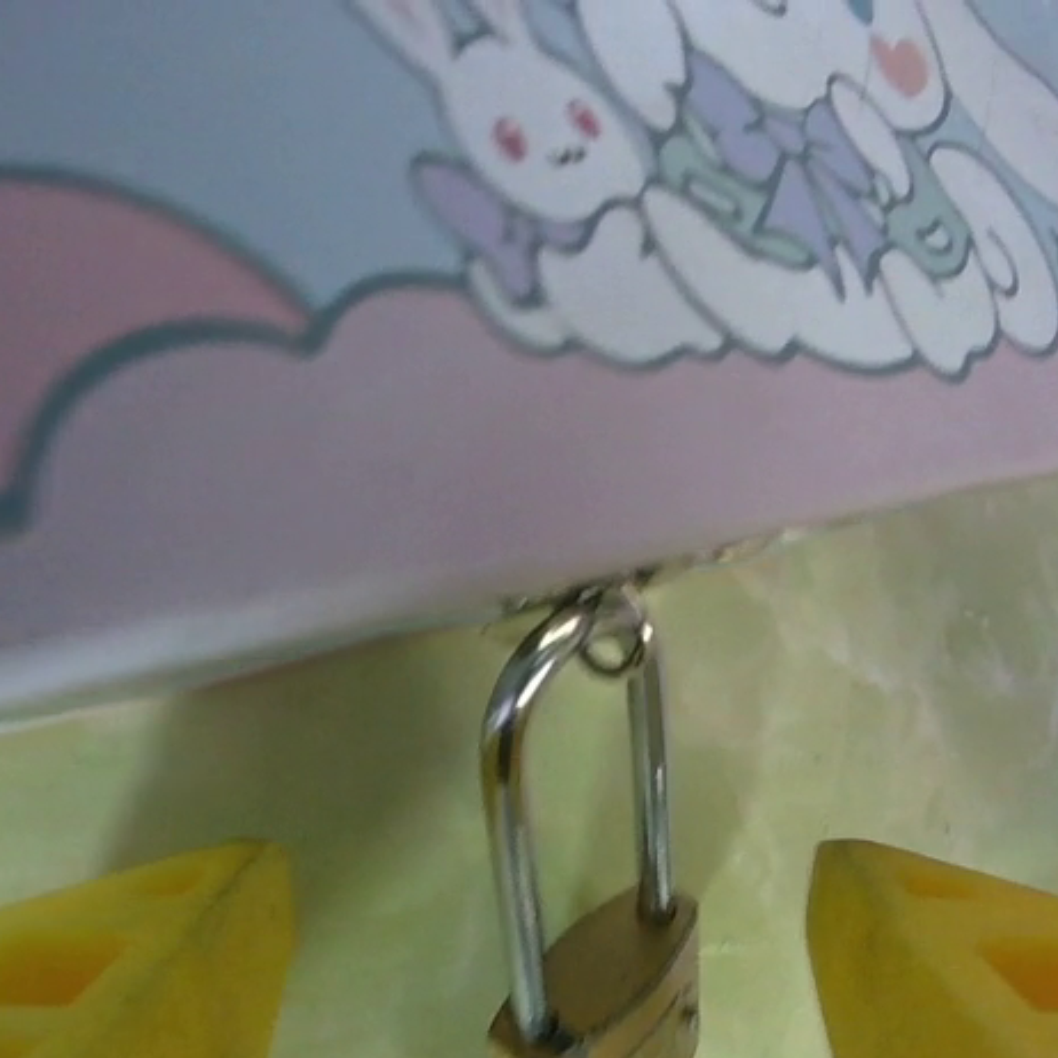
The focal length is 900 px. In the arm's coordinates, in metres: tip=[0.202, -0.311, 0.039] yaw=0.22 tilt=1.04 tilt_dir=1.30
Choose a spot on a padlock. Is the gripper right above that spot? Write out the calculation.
Padlock: pixel (596, 1020)
Going straight down, the gripper lands at: (422, 837)
Error right in the image ≈ 0.011 m
Error up in the image ≈ -0.020 m
Image right, in the arm's axes = (cos(yaw), sin(yaw)) = (cos(0.22), sin(0.22)) = (0.976, 0.218)
Image up, in the arm's axes = (-sin(yaw), cos(yaw)) = (-0.218, 0.976)
Move = error right * image right + error up * image up = 0.011 * (0.976, 0.218) + (-0.020) * (-0.218, 0.976) = (0.015, -0.017) m
Target = tip + move = (0.202, -0.311) + (0.015, -0.017) = (0.217, -0.328) m
Distance to move = sqrt(0.015^2 + (-0.017)^2) = 0.023 m
Lined up (within 0.02 m)? 0.023 >= 0.02, so no
